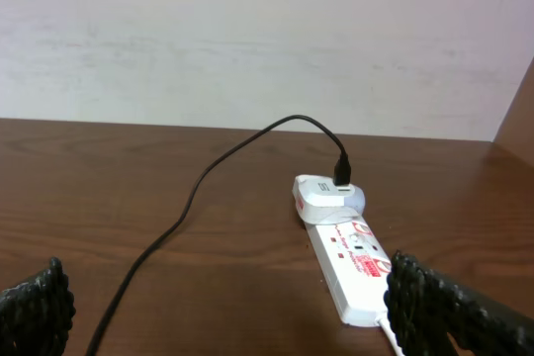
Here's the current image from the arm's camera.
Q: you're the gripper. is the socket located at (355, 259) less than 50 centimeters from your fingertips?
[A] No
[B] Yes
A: B
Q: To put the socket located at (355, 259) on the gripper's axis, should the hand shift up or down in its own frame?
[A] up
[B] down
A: B
